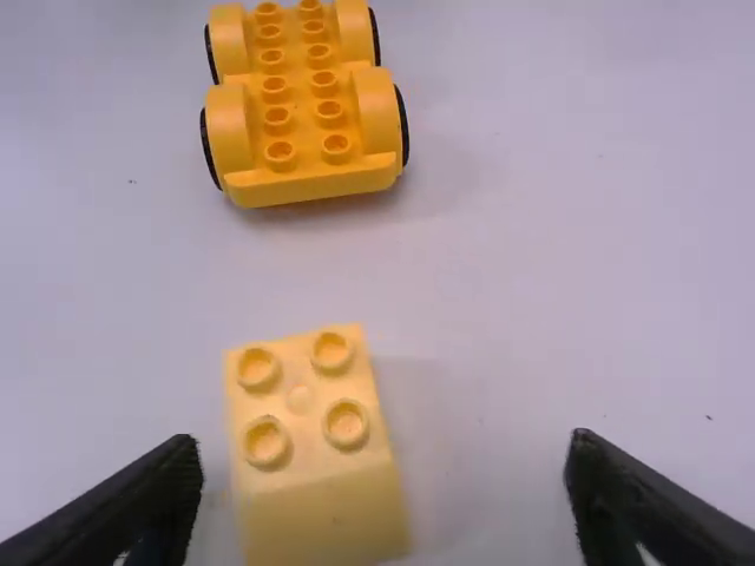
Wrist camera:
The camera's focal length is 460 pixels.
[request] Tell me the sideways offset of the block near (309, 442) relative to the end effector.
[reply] 14 millimetres left
